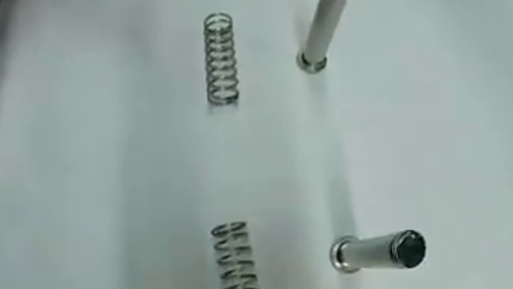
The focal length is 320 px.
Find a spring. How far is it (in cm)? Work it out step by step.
Location: (238, 276)
Edges: (220, 287), (258, 279)
Span in pixels = √((258 - 220)² + (287 - 279)²) = 39 px
Real span ≈ 1.7 cm
Depth = focal length · real span / span in pixels = 320 · 1.7 / 39 = 13.9 cm
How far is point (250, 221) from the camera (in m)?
0.138
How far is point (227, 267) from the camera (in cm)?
13.2
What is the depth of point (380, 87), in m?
0.158
